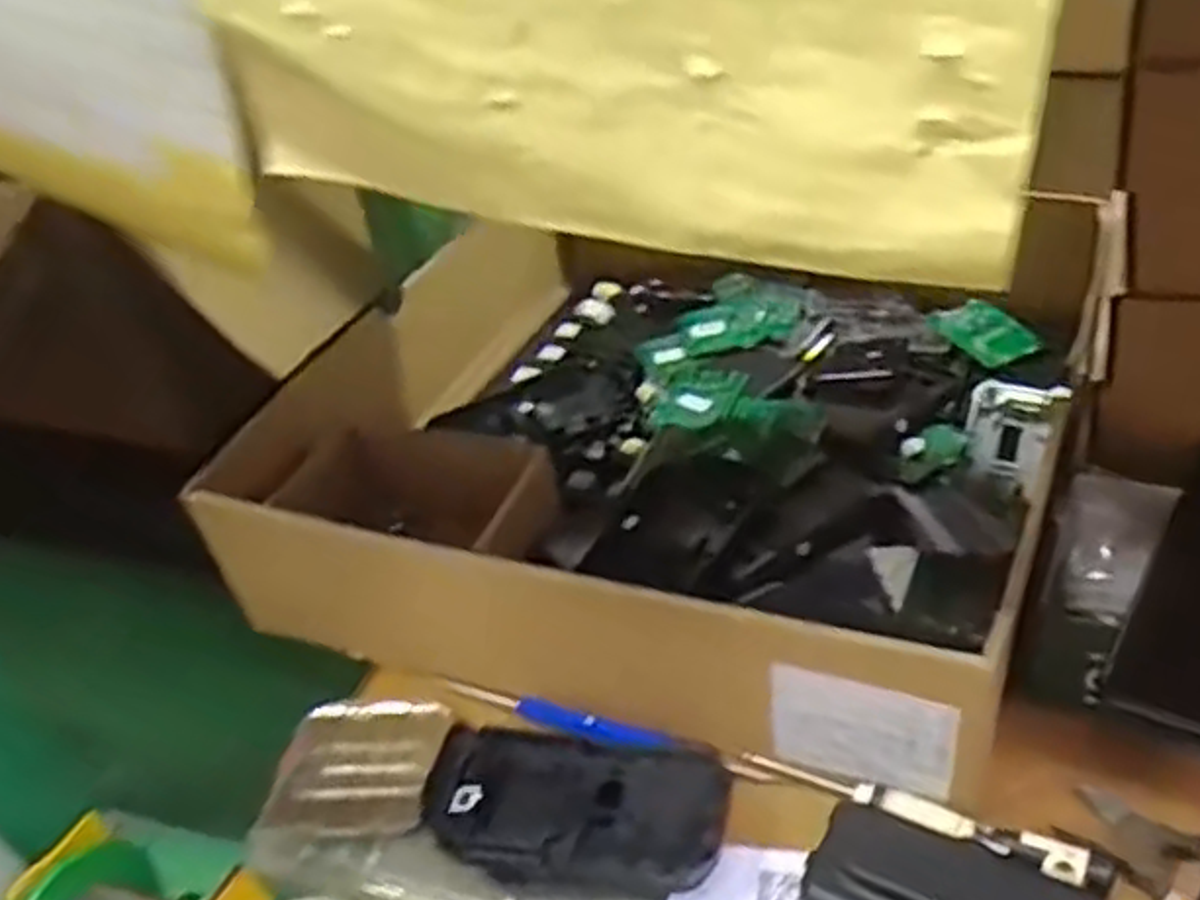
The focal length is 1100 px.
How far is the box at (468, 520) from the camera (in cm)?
58.5
